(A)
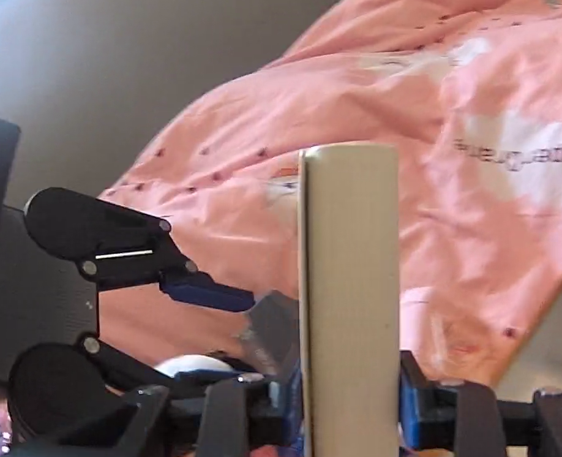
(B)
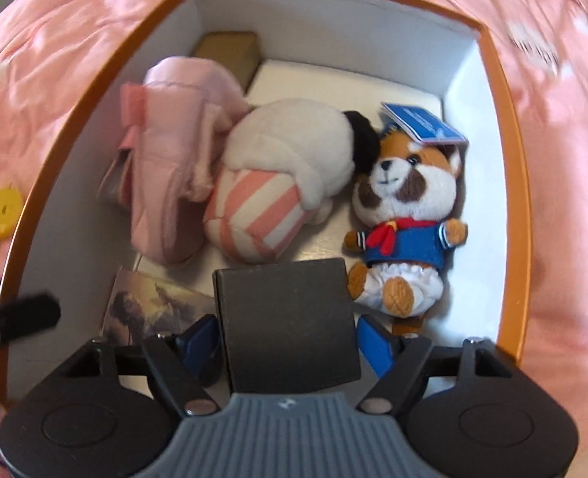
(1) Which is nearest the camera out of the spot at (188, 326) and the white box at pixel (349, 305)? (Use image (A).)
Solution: The white box at pixel (349, 305) is closest.
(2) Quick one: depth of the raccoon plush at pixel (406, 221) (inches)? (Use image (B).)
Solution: About 6.4 inches from the camera.
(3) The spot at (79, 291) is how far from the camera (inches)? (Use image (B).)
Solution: I'd say 5.8 inches.
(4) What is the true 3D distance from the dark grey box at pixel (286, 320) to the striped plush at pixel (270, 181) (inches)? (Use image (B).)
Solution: My estimate is 2.7 inches.
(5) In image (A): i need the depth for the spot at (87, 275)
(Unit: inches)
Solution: Roughly 8.1 inches.
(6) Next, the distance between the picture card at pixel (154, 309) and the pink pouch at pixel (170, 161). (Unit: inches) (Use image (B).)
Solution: 3.9 inches
